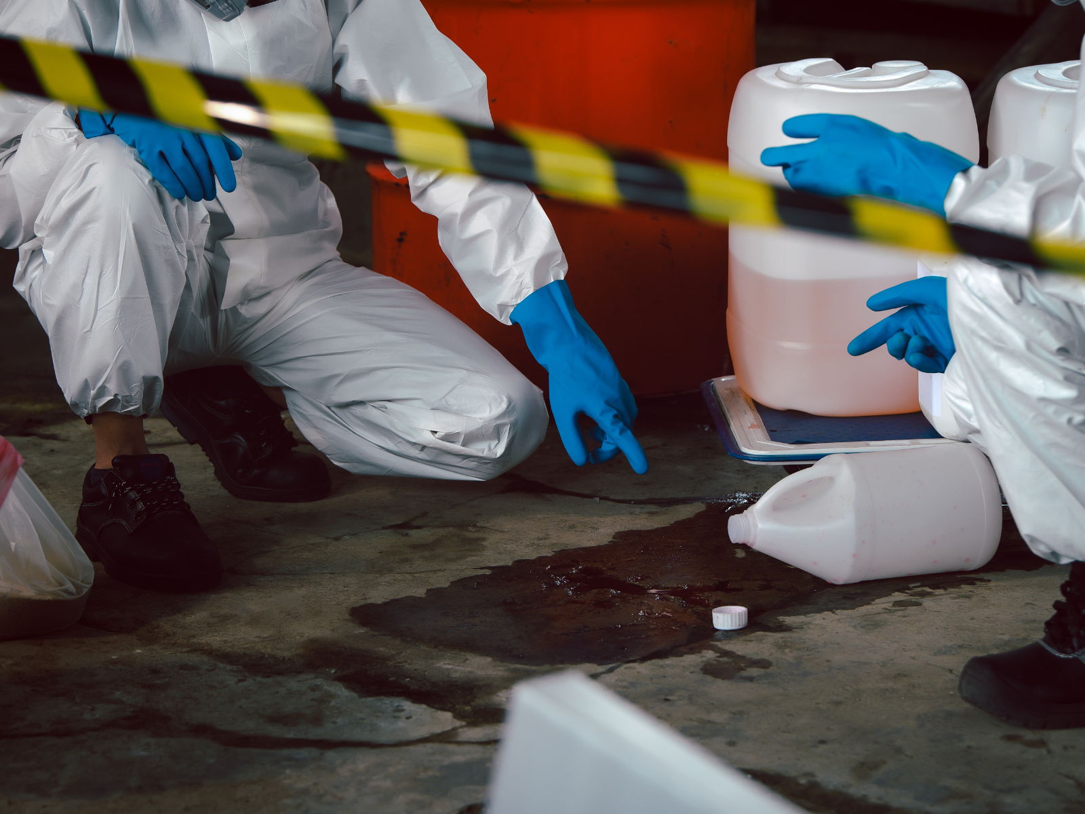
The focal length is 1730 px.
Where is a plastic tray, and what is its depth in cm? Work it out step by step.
Pixel: (805, 430)
Edge pixels: (712, 417), (953, 443)
Span in the image = √((953 − 712)² + (443 − 417)²) = 242 px
Real span ≈ 30.9 cm
Depth = focal length × real span / span in the image = 1730 × 30.9 / 242 = 220.9 cm
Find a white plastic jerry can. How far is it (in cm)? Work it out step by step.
Pixel: (824, 270)
Edge pixels: (799, 407), (854, 68)
Span in the image = √((854 − 799)² + (407 − 68)²) = 343 px
Real span ≈ 43.8 cm
Depth = focal length × real span / span in the image = 1730 × 43.8 / 343 = 220.9 cm
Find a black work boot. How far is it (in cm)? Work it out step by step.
Pixel: (243, 437)
Edge pixels: (171, 376), (319, 499)
Span in the image = √((319 − 171)² + (499 − 376)²) = 192 px
Real span ≈ 24.3 cm
Depth = focal length × real span / span in the image = 1730 × 24.3 / 192 = 219.0 cm
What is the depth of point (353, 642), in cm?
182.2
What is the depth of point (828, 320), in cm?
221.0
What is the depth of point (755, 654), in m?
1.78
